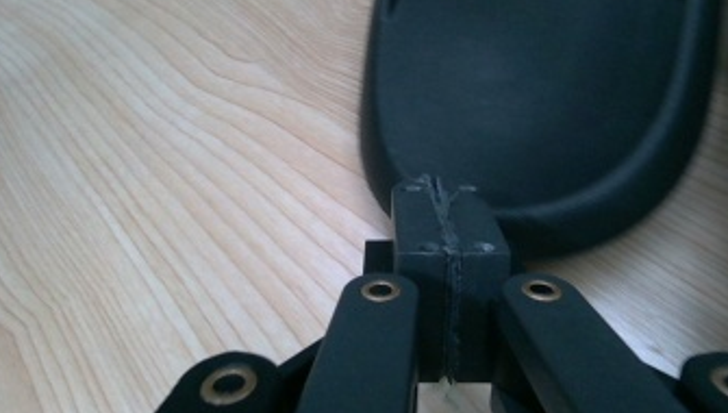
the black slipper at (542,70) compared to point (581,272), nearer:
point (581,272)
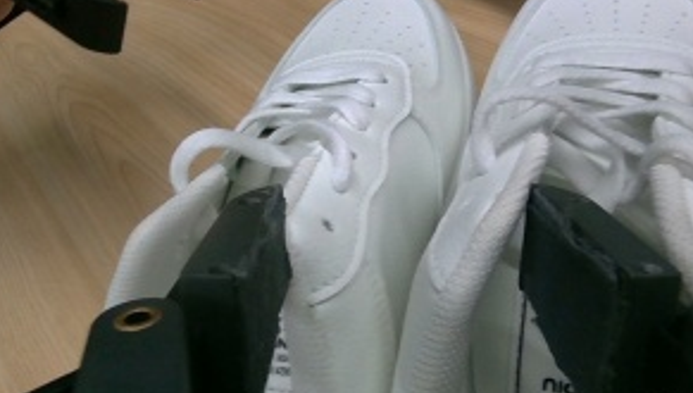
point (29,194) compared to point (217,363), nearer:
point (217,363)
